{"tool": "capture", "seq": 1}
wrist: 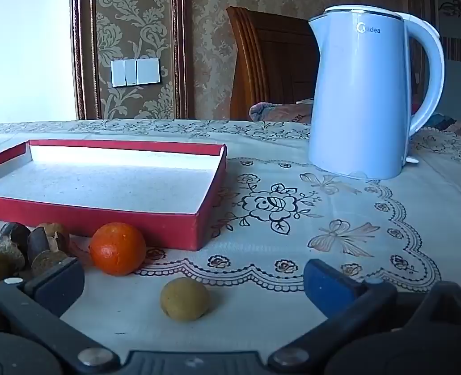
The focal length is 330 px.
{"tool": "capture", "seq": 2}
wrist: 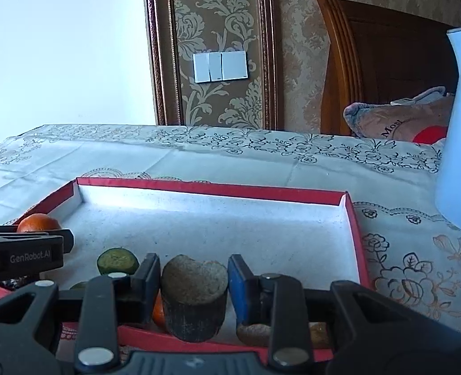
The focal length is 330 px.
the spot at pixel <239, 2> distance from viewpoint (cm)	93.1
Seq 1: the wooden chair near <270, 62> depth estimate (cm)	131.8
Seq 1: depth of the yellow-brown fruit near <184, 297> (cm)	19.2
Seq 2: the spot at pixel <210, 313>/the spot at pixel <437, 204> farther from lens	spot at pixel <437, 204>
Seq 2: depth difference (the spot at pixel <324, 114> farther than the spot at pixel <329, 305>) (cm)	114.0
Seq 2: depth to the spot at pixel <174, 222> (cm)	34.6
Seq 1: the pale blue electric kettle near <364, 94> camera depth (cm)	40.5
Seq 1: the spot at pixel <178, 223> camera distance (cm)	25.9
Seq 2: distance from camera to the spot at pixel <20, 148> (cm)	61.6
